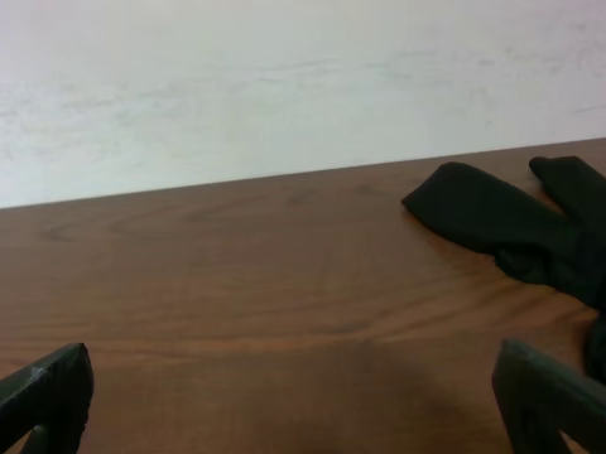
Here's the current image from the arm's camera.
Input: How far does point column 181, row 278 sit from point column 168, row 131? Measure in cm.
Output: 24.9 cm
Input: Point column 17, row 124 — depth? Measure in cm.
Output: 55.4 cm
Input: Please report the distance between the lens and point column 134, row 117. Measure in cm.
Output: 55.5 cm
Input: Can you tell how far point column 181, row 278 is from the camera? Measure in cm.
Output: 41.5 cm
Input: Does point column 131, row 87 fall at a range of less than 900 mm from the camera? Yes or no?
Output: Yes
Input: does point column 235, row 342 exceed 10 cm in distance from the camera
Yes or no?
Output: Yes
